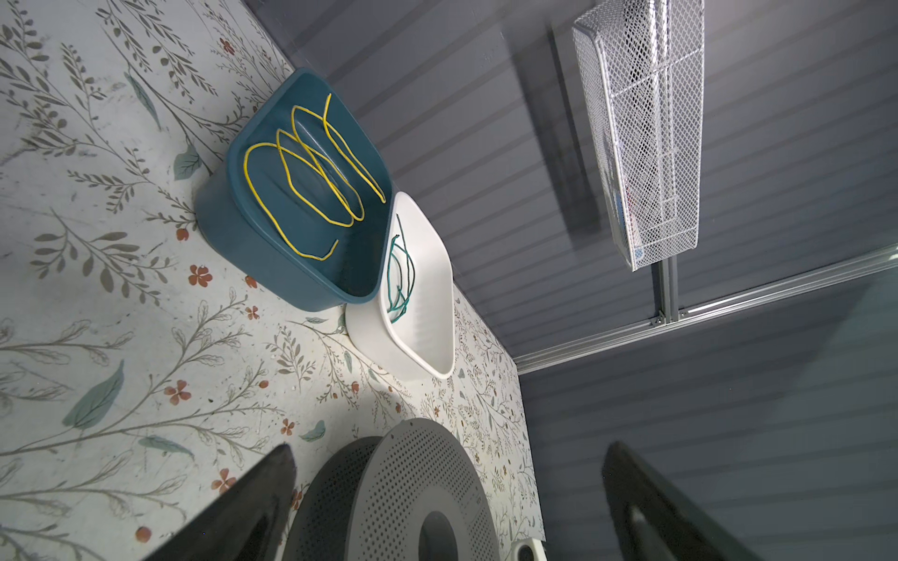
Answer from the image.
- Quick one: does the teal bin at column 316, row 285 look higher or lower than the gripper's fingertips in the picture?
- higher
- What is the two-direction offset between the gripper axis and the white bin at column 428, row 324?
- 2.7 centimeters to the left, then 18.5 centimeters down
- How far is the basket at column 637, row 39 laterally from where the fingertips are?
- 21.1 centimeters to the right
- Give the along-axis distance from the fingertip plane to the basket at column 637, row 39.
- 35.5 centimeters
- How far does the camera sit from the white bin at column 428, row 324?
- 48.4 centimeters
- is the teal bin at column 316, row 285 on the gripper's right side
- no
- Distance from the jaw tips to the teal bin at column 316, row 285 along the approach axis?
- 17.9 centimeters
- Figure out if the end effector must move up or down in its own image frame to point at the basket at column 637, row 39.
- up
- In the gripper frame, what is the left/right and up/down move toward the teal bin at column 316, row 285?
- 11.1 centimeters to the left, then 3.6 centimeters down
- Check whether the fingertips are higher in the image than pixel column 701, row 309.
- no
